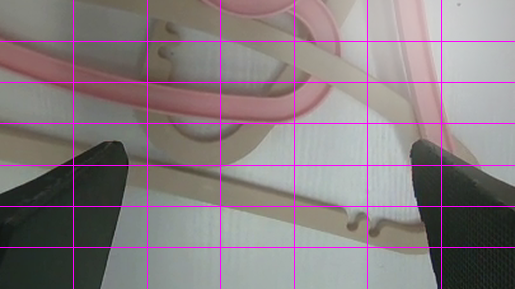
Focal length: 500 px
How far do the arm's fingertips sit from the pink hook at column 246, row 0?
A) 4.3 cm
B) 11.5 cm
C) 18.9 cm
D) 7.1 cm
B
